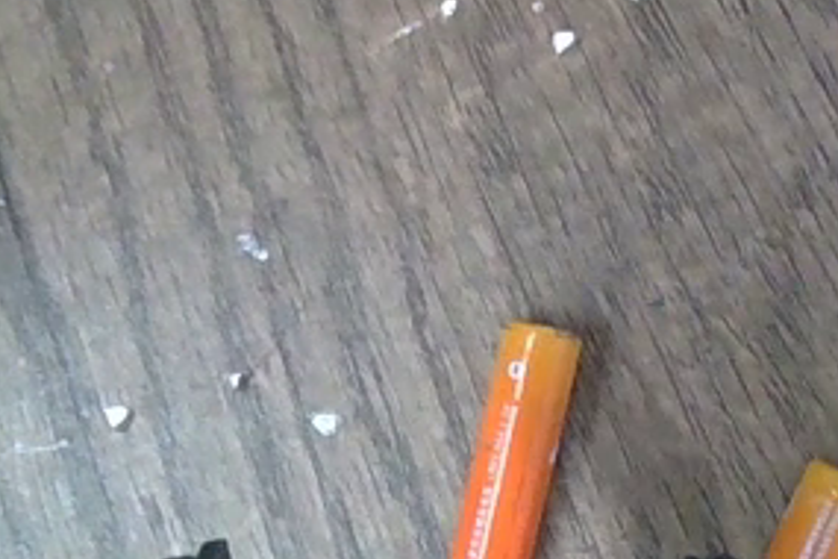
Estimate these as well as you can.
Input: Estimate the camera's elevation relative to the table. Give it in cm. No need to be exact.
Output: 16
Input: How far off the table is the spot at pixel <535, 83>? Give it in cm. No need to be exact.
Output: 0
